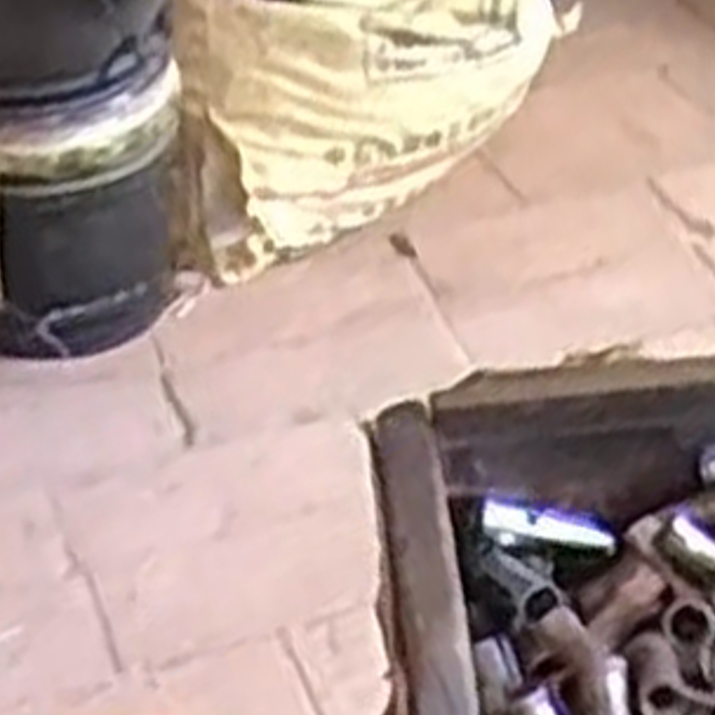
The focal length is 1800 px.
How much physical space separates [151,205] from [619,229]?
454mm

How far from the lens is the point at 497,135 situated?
1.77 meters

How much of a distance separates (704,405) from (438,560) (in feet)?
0.33

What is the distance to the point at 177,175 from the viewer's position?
160.8 cm

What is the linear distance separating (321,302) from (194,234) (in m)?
0.13

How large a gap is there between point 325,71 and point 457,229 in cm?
18.7

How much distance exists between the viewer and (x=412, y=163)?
167.2 cm

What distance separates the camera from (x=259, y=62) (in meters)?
1.60

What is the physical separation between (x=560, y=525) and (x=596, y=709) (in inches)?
2.95

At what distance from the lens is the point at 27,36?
128.8cm

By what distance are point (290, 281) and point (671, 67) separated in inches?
23.74

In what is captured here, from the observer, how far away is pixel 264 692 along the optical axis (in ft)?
3.90

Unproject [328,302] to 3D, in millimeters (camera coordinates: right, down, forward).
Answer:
(-26, -49, 1578)

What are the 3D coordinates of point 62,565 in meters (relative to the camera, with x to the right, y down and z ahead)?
(-0.211, 0.148, 1.304)

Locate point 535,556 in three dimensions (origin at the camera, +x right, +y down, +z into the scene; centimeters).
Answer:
(4.6, 5.1, 47.9)

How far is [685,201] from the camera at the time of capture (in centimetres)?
171.0

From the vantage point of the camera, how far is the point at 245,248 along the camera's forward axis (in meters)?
1.62

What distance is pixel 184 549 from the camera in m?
1.28
